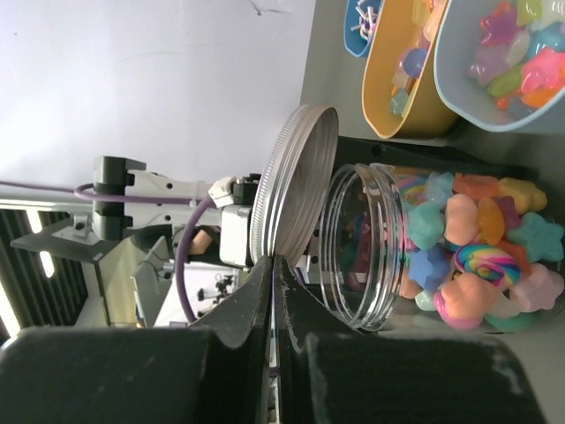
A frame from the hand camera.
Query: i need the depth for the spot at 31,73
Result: approx. 0.812 m
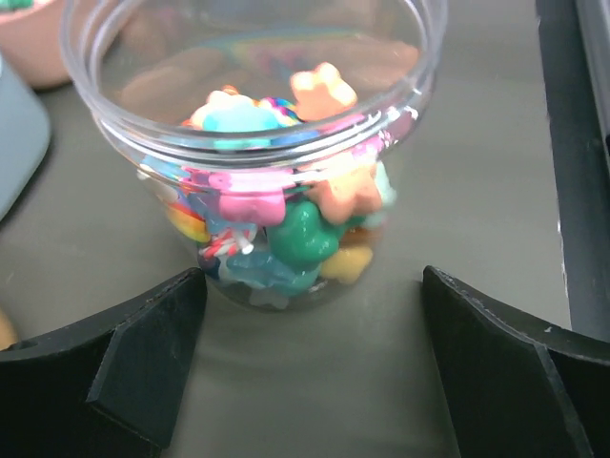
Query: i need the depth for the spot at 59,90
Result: approx. 0.211 m
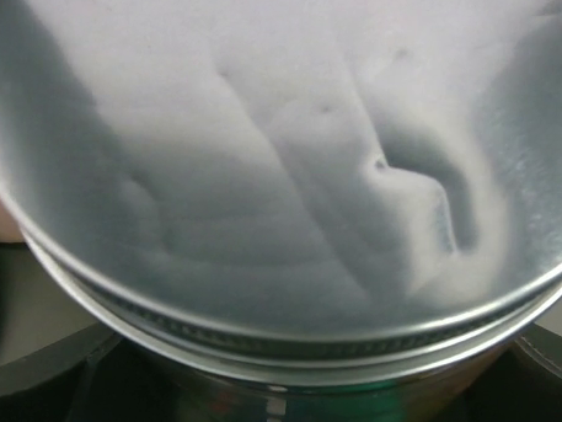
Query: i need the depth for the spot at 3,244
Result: approx. 0.157 m
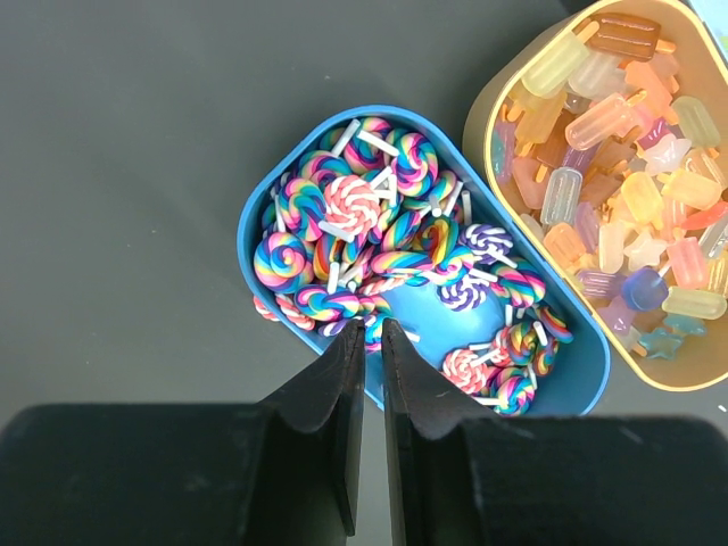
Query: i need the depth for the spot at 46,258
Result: approx. 0.216 m
